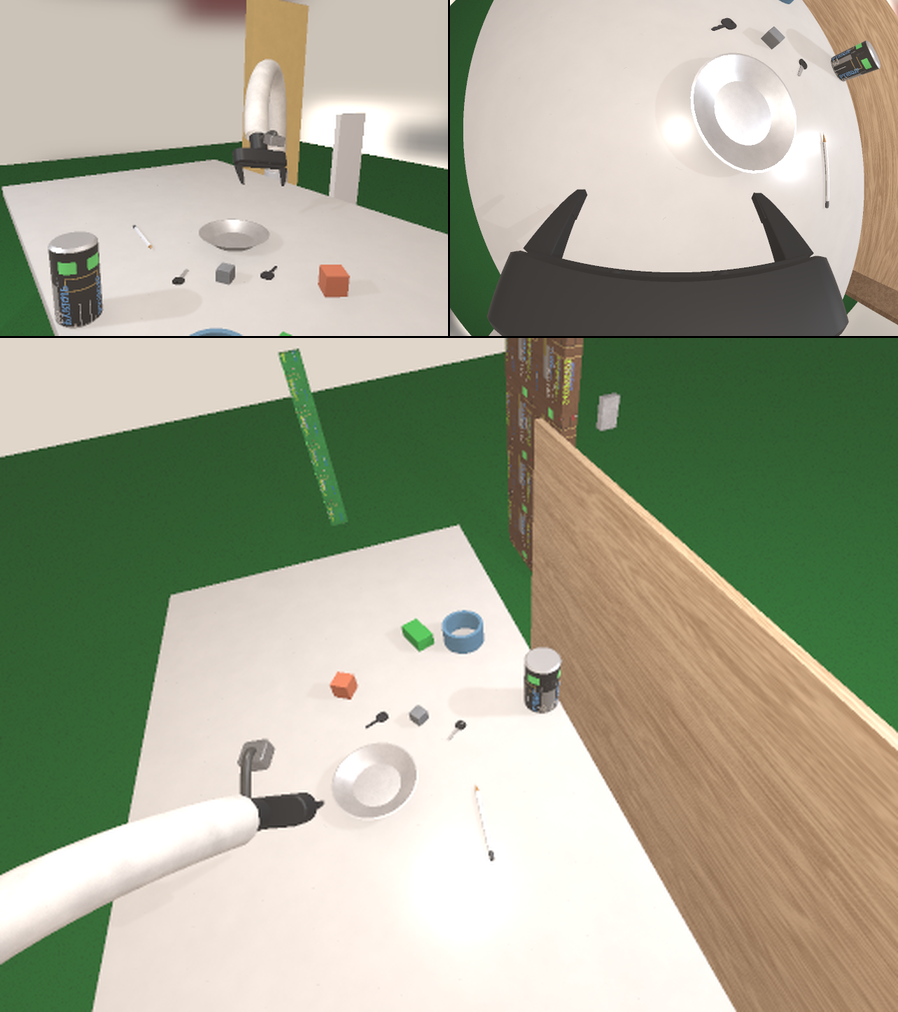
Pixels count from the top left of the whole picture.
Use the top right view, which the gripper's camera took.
**L/R offset to the pencil from the tips (cm)?**
27.8 centimetres right

**10 centimetres forward along the gripper axis — would that still leave it short of the key at x=726, y=23?**
yes

**What's the lateral misalignment of the block relative to the jaws (cm)?**
16.0 centimetres right

**whats the distance to the plate from the gripper fingers
Report lengths in cm.**
~16.5 centimetres

